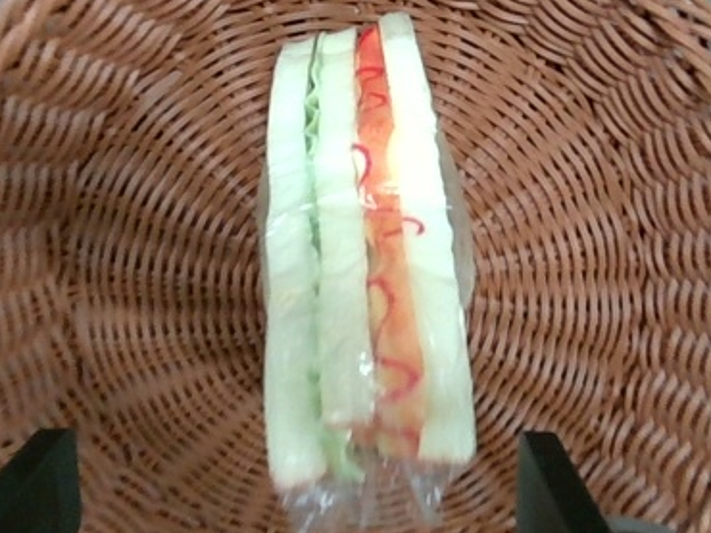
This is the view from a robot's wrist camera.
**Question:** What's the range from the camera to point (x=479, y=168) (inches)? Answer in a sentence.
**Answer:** Along the camera's viewing axis, point (x=479, y=168) is 10.7 inches out.

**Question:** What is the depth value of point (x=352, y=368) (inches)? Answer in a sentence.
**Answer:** From the lens, point (x=352, y=368) is about 6.9 inches away.

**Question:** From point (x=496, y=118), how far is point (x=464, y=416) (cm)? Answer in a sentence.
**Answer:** distance from point (x=496, y=118) to point (x=464, y=416) is roughly 13.2 centimetres

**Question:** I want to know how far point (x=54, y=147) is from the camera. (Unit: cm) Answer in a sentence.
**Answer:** In camera coordinates, point (x=54, y=147) has a depth of 25.9 centimetres.

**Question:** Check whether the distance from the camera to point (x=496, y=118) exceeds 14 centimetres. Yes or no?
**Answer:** yes

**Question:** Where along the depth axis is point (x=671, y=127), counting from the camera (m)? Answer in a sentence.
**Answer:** Point (x=671, y=127) sits 0.248 metres from the camera.

